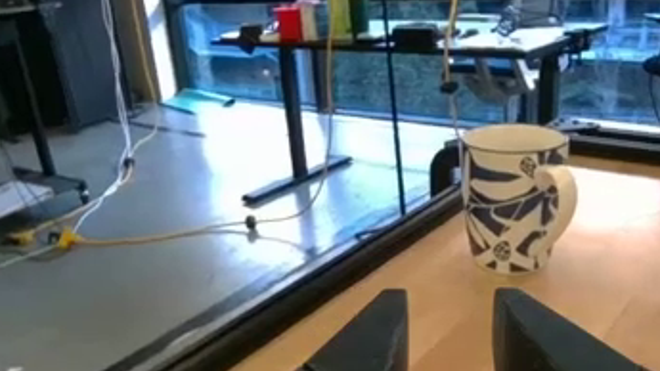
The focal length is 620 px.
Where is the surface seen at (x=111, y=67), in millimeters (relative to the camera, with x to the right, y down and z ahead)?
(-1490, -806, 4415)

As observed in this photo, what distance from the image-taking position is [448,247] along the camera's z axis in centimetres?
56.4

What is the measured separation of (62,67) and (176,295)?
2.418 m

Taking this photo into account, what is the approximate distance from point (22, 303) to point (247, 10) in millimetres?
2742

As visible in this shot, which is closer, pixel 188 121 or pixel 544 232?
pixel 544 232

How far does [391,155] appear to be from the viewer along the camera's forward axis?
350.8cm

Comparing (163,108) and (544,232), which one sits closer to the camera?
(544,232)

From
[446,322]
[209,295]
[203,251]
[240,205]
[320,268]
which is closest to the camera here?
[446,322]

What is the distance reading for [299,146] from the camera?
3181 millimetres

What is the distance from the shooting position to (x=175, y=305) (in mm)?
2215

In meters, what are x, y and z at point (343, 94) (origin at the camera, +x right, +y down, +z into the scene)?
(0.091, -0.567, 3.920)

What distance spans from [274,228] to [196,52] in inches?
99.90

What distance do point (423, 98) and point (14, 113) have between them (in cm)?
240.8

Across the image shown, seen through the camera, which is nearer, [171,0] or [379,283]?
[379,283]

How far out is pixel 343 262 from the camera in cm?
51.5

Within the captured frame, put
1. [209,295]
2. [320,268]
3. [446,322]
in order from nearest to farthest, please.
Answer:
[446,322]
[320,268]
[209,295]

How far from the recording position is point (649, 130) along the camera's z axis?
2.552 ft

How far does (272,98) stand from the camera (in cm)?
465.0

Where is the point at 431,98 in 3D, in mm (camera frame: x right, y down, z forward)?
(591, -502, 3573)

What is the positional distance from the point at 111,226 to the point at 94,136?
5.600 feet

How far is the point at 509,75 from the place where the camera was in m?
2.400

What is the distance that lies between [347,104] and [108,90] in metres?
1.708

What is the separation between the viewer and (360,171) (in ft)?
10.923
